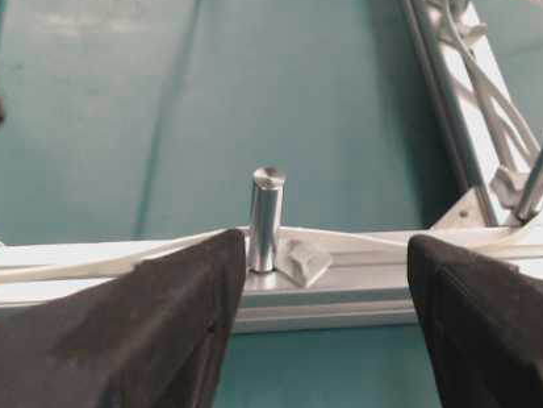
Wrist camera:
Which object lies further away from the lens, the point at (455, 90) or the pin located at (266, 220)? Tell me briefly.
=> The point at (455, 90) lies farther out.
Which is farther away in this picture, the point at (526, 299) or the point at (136, 104)? Tell me briefly.
=> I think the point at (136, 104).
Give the range difference of the point at (391, 350) relative to the point at (462, 286). No need to be exact. Tell me briefly.
=> Approximately 0.25 metres.
